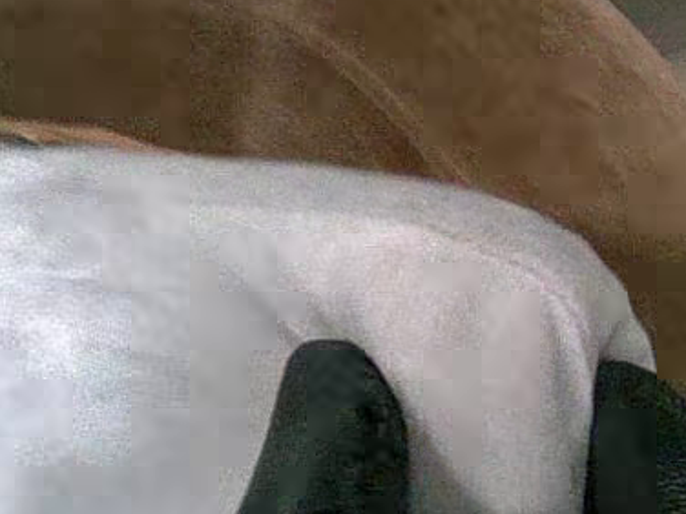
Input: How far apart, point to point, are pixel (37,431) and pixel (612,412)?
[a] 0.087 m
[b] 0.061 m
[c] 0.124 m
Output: a
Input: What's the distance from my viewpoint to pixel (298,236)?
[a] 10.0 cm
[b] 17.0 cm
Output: a
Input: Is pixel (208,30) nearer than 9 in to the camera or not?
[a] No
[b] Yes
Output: a
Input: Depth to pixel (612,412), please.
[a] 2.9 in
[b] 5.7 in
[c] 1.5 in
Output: a
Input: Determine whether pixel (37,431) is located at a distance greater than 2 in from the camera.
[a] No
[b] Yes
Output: b
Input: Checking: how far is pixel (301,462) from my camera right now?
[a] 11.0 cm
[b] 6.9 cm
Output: b
